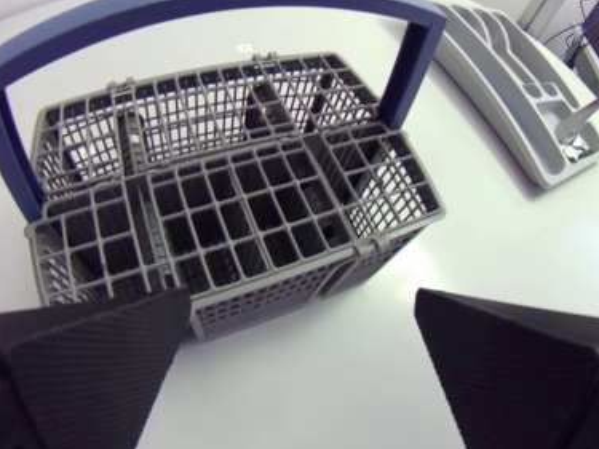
camera distance: point (x=580, y=301) less than point (x=288, y=269)? -> no
How much distance separates the camera from point (x=174, y=90)? Roughly is fine. -> 212 millimeters
Any idea how far point (x=213, y=355) is from point (x=288, y=269)? Roughly is fine. -> 127 millimeters
the depth at point (x=289, y=341)? Roughly is fine. -> 266 millimeters
